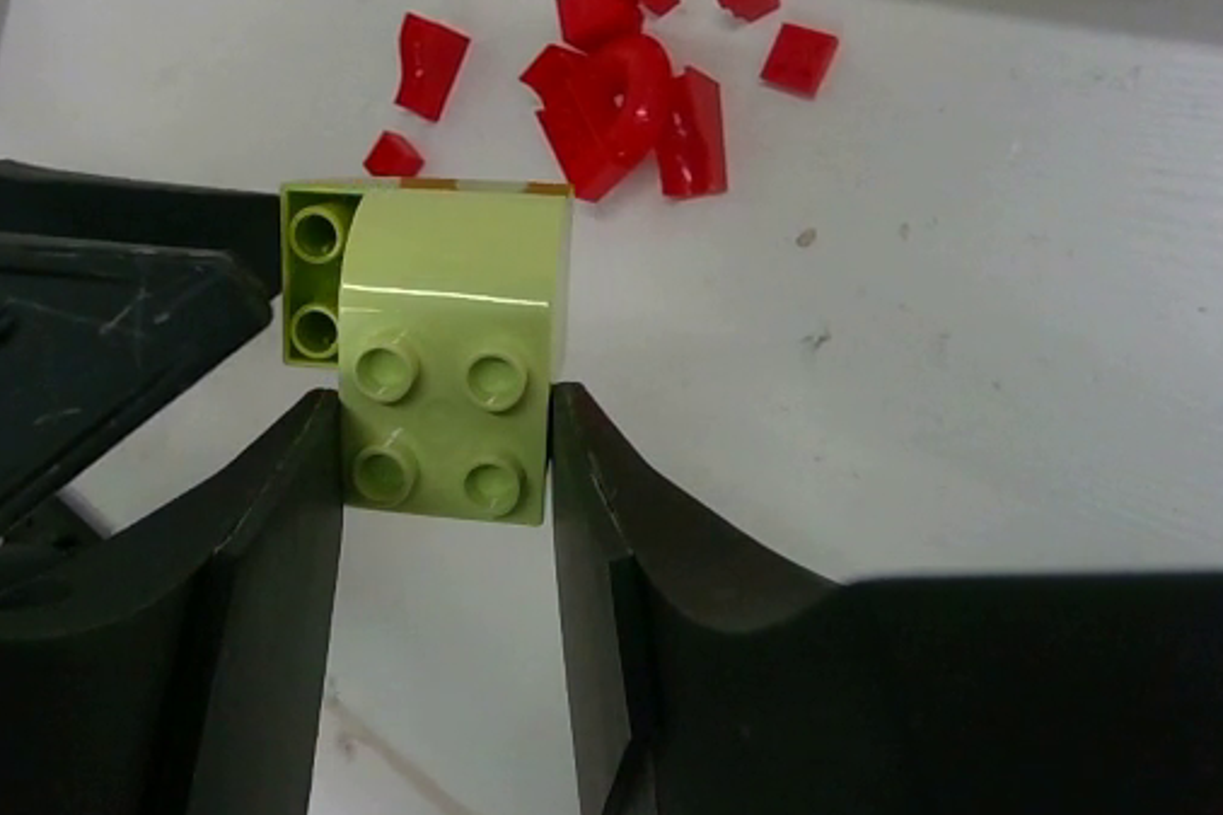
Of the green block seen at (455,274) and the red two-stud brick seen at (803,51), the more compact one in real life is the red two-stud brick.
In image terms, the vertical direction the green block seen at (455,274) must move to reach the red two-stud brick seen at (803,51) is up.
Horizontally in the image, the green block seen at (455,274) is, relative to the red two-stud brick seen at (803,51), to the left.
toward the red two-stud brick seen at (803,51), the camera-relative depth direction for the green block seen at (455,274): farther
